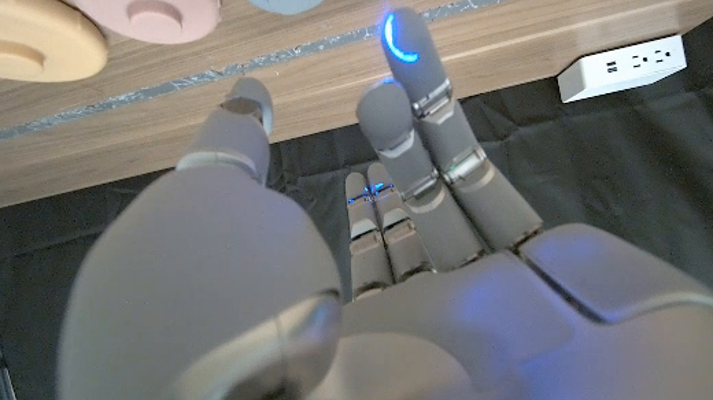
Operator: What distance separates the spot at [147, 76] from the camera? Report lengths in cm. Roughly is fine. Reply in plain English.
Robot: The estimated depth of the spot at [147, 76] from the camera is 29 cm.
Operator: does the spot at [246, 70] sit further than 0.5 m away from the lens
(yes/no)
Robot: No.
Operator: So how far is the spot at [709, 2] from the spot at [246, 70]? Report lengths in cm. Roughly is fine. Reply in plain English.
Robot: A string stretched from the spot at [709, 2] to the spot at [246, 70] would measure 52 cm.
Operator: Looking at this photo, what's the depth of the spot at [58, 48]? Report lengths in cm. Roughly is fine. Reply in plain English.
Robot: The camera is separated from the spot at [58, 48] by 21 cm.
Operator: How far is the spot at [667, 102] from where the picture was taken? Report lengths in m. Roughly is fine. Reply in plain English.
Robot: The camera is separated from the spot at [667, 102] by 0.45 m.
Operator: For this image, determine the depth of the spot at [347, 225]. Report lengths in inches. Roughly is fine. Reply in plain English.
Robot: In camera coordinates, the spot at [347, 225] has a depth of 22 in.
